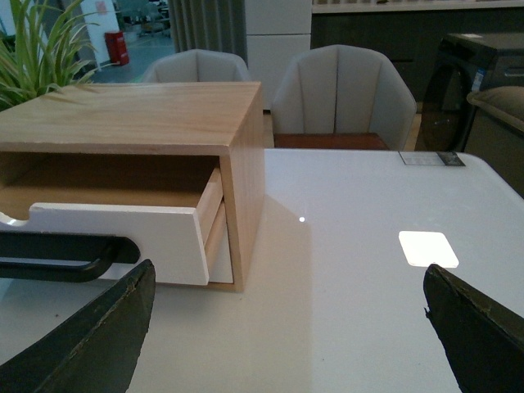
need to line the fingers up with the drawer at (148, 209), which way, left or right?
left
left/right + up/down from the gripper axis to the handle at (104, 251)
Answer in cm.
left: 13.5 cm and down: 9.6 cm
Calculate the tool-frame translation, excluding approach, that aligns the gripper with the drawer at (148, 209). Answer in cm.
left: 9.7 cm and down: 6.3 cm
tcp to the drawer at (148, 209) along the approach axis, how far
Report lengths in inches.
~5.5 in
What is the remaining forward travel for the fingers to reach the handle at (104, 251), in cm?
~12.8 cm
